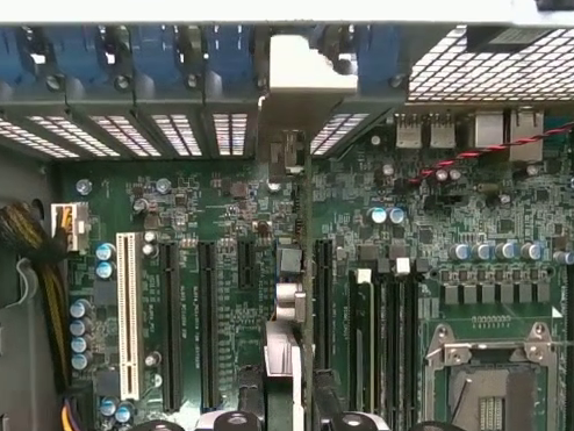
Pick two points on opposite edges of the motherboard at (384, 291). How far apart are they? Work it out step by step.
Real span ~ 27.5 cm
Edges: (70, 288), (569, 294)
Span in pixels = sqrt((569 - 70)**2 + (294 - 288)**2) = 499 px
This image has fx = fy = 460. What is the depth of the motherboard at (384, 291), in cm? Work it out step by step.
Distance from the camera = focal length * real span / span in pixels = 460 * 27.5 / 499 = 25.4 cm
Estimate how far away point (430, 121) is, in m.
0.231
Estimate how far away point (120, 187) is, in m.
0.242
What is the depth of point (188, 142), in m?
0.195
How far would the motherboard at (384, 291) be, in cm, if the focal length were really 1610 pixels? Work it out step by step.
Distance from the camera = focal length * real span / span in pixels = 1610 * 27.5 / 499 = 88.7 cm
